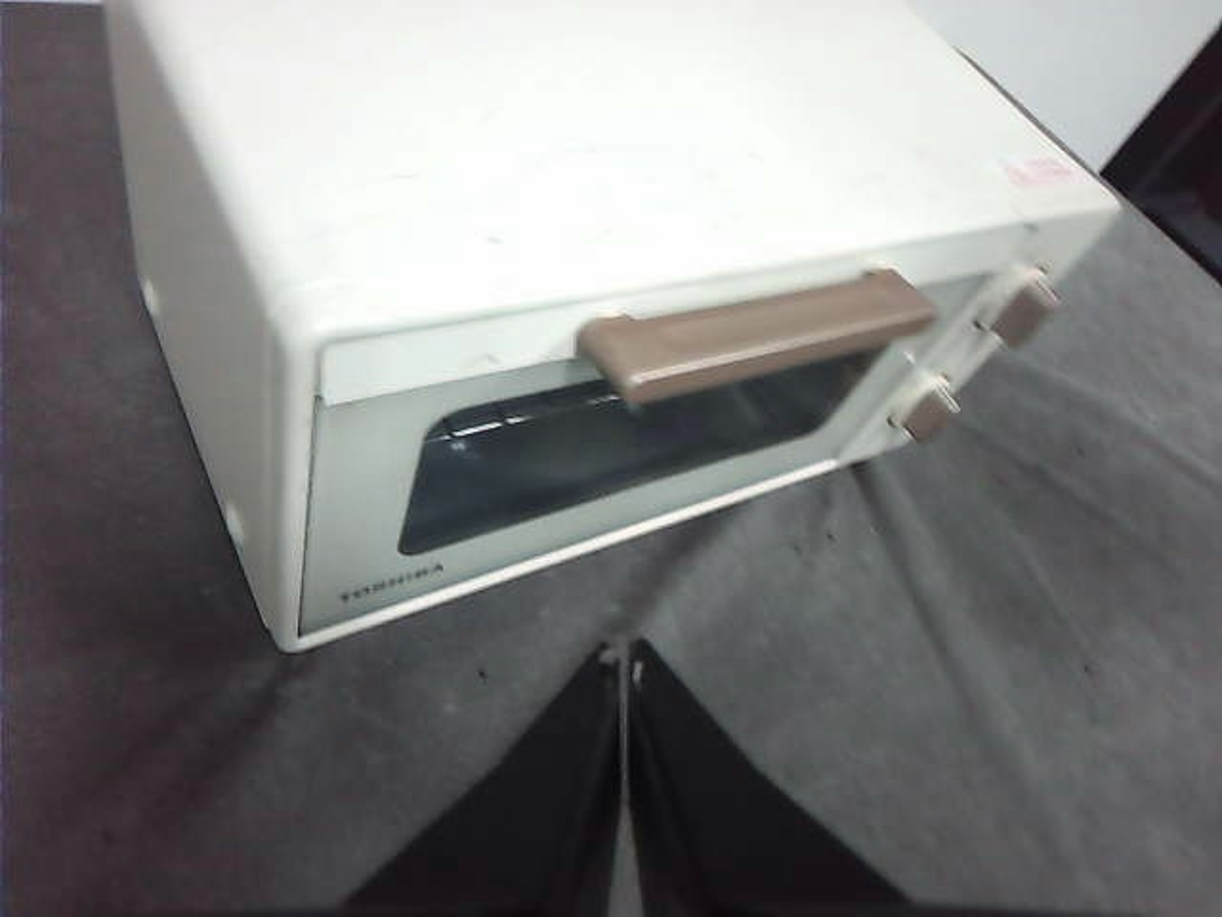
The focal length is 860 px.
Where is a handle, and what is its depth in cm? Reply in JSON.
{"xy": [659, 358], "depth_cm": 24.6}
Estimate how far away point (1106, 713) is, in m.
0.480
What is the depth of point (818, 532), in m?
0.495
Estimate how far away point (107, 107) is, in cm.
52.9
